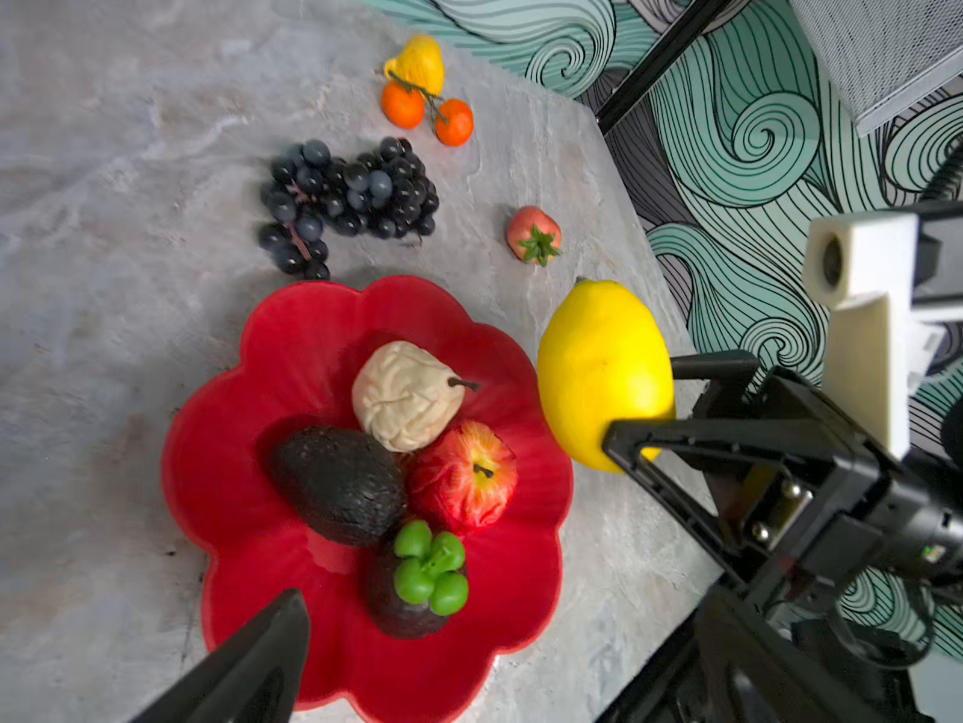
how long is the dark avocado seen at (339, 485) -> 7.8 centimetres
The beige pear seen at (402, 394) and the mangosteen seen at (414, 589): distance? -> 10.1 centimetres
I'd like to know which is nearer the camera: the mangosteen seen at (414, 589) or the red apple seen at (464, 475). -> The mangosteen
